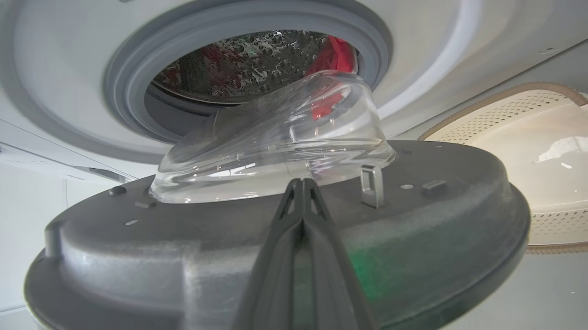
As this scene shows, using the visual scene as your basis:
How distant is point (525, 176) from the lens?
0.380 metres

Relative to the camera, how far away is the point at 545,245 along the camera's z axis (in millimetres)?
355

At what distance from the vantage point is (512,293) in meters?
0.401

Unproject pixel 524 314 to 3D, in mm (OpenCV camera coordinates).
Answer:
(417, 274, 381)

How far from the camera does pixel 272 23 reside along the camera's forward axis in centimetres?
13.7

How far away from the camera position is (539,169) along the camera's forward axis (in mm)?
363

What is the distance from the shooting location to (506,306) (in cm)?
40.9

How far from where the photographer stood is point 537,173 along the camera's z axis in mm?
367

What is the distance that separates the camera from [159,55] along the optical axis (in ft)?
0.476

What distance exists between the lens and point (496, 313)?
1.392 feet

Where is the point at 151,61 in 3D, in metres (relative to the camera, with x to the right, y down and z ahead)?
(-0.094, -0.068, 0.149)

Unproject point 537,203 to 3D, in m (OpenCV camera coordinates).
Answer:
(0.417, 0.068, 0.368)
